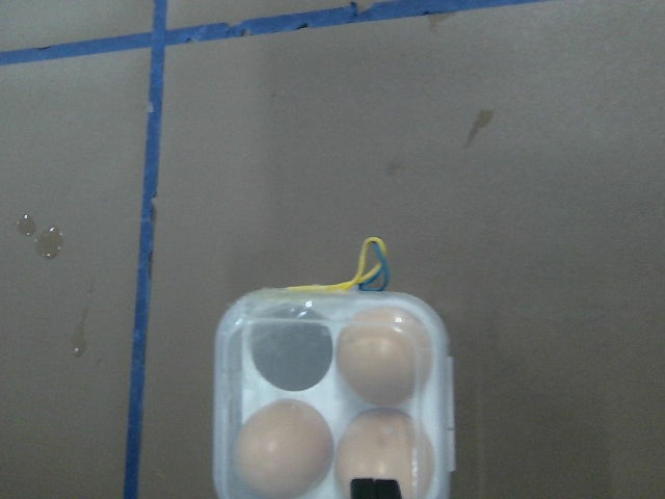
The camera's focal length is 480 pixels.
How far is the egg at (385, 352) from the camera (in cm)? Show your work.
Actual size ~ 4.3 cm
Edge pixels: (353, 388), (416, 319)
Size in pixels = sqrt((416 - 353)**2 + (388 - 319)**2) = 93 px
Depth = focal length * actual size / size in pixels = 480 * 4.3 / 93 = 22.2 cm
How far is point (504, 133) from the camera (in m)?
0.243
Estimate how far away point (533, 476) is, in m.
0.230
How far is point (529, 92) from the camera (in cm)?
24.0
